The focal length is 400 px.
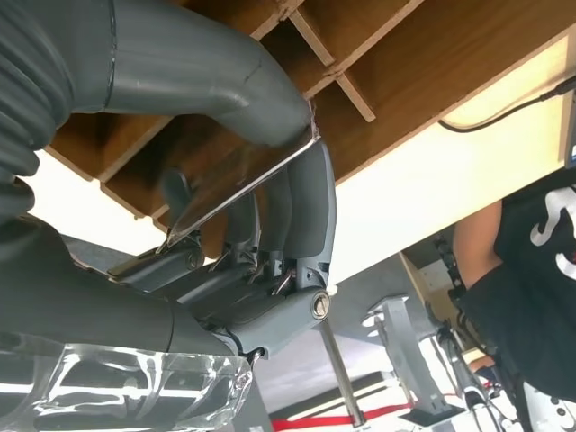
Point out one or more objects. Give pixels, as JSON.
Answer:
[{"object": "brown wooden card box", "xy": [421, 80]}]

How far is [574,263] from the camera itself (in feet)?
2.592

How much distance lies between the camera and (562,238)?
81.3cm

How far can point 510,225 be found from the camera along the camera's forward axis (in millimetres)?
868

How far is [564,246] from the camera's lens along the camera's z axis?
0.807 meters
